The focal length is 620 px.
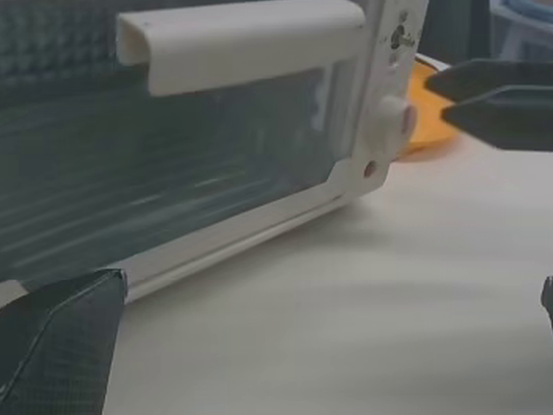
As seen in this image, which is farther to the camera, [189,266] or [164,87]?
[189,266]

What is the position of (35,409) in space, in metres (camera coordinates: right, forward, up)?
(-0.026, 0.067, -0.022)

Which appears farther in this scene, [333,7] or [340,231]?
[340,231]

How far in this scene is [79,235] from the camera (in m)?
0.278

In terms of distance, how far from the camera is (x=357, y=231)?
423 mm

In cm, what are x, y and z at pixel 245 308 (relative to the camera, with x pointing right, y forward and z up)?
(-1.7, 34.2, -5.7)

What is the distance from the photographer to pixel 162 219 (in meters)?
0.309

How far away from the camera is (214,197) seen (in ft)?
1.083

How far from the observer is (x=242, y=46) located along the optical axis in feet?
0.816

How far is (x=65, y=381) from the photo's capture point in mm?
74

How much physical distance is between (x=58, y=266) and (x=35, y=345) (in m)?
0.214

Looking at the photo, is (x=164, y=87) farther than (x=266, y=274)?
No

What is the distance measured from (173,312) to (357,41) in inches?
6.59

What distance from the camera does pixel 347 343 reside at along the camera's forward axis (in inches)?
12.97

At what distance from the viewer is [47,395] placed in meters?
0.070

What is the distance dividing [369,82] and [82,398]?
312 mm

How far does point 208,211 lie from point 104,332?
0.788 ft

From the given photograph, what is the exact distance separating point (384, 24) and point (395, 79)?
0.043 m

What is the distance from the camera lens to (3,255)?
24.6 centimetres

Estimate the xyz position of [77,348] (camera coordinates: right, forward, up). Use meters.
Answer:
(-0.025, 0.079, -0.018)

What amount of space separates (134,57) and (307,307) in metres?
0.178
